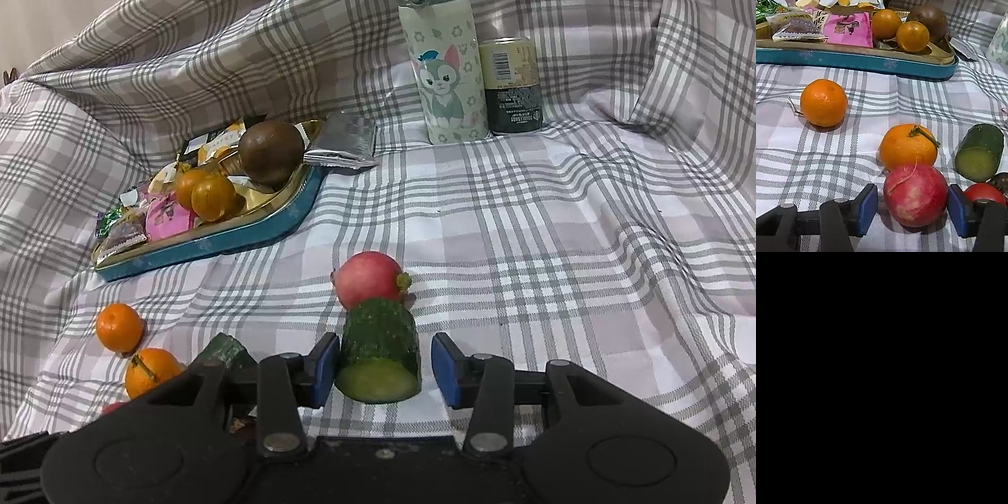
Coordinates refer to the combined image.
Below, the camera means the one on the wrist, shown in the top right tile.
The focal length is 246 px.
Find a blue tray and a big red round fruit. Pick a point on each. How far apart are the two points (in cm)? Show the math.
Blue tray: pixel (845, 59), depth: about 26.2 cm
Big red round fruit: pixel (915, 201), depth: about 13.6 cm
Gap in the image plane: about 14.4 cm
Depth gap = 26.2 - 13.6 = 12.6 cm
Straight-line distance = sqrt(gap in the image plane^2 + depth gap^2) = sqrt(14.4^2 + 12.6^2) = 19.1 cm
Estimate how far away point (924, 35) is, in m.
0.264
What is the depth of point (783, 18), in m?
0.239
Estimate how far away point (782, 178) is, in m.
0.152
